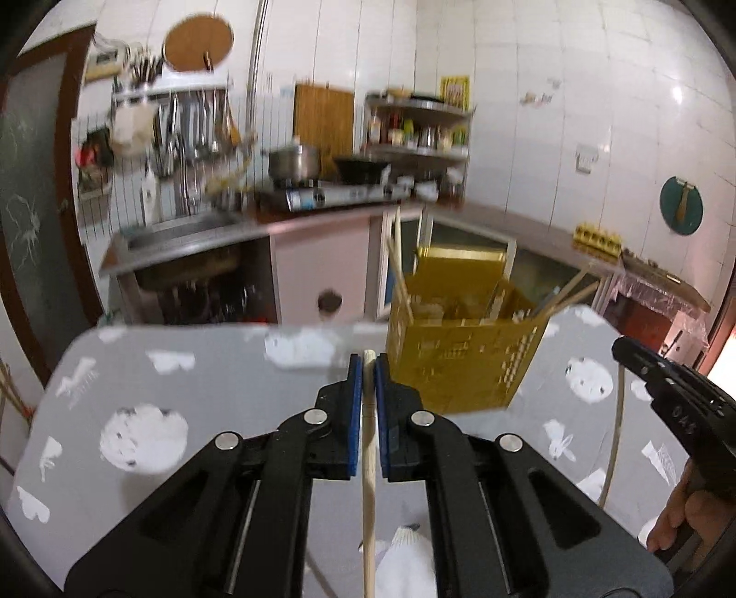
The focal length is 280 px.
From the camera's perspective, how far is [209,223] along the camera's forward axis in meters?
0.959

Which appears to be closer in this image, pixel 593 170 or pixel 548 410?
pixel 548 410

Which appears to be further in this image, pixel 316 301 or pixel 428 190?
pixel 428 190

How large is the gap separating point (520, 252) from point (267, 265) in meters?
1.115

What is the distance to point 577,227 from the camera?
3.824 feet

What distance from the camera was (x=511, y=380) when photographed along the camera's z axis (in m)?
0.273

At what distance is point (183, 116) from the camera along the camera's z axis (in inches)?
34.98

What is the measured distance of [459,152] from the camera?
1686 mm

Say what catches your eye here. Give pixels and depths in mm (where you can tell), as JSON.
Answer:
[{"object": "pale wooden chopstick", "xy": [368, 483]}, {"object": "grey printed table", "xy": [207, 368], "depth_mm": 312}, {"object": "yellow slotted utensil basket", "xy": [460, 364], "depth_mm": 251}]

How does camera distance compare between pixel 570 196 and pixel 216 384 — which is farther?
pixel 570 196

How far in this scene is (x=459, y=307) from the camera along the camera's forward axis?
31.0 centimetres

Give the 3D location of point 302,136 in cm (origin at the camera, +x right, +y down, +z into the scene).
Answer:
(-36.5, -87.8, 139.8)

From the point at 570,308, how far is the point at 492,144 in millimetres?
1540

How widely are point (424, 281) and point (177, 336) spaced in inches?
14.16

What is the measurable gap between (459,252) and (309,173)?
3.427 feet

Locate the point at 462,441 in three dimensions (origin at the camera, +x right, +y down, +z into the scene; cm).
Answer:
(2.4, 3.8, 6.3)

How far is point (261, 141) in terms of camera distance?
49.79 inches

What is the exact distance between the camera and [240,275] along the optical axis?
3.954ft
